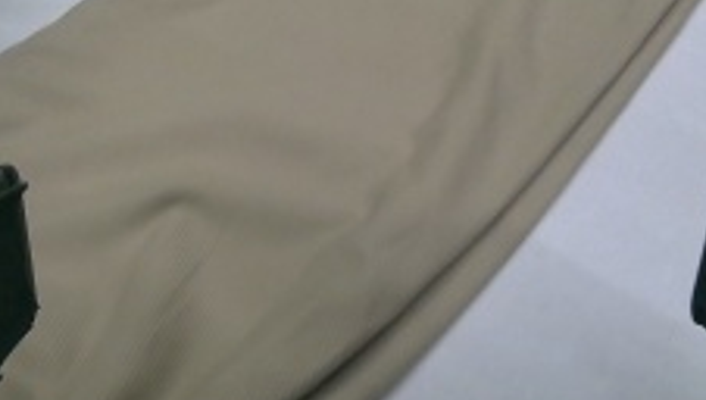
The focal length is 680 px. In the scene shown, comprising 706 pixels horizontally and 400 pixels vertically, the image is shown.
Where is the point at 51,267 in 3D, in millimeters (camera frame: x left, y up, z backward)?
(75, -17, -165)

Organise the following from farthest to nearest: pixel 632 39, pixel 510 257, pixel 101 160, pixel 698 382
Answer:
pixel 632 39
pixel 101 160
pixel 510 257
pixel 698 382

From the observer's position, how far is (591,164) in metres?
0.183

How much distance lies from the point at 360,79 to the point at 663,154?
86 mm

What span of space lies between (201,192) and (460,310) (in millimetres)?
74

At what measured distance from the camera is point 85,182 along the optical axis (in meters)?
0.183

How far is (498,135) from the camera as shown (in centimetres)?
19.0

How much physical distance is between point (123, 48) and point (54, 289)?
0.094 metres

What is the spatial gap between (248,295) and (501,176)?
0.238ft

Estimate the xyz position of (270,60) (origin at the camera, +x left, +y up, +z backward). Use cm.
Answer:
(2.7, 4.4, -21.4)

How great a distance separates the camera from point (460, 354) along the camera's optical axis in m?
0.150

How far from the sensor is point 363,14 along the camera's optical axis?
229 millimetres

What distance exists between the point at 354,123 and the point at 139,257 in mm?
70

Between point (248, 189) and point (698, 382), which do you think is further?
point (248, 189)

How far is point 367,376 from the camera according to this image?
5.75 inches

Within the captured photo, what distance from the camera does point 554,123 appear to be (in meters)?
0.192

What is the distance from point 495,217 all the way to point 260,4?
0.117m

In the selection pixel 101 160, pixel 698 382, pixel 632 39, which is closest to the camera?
pixel 698 382

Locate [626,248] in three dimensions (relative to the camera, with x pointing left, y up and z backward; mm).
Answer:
(-64, -11, -166)

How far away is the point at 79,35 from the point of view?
0.743 feet

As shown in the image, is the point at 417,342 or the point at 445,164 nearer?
the point at 417,342

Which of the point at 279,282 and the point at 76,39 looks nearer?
the point at 279,282

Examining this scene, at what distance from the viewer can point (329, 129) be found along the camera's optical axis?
19.3cm
